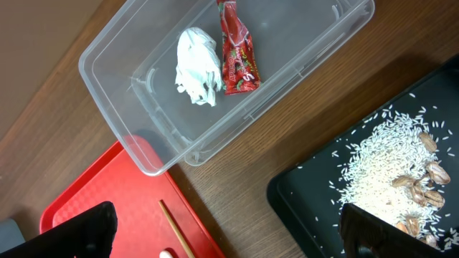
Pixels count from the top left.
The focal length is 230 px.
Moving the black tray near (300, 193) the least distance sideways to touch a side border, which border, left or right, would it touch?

Right

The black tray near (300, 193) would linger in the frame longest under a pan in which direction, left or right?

Right

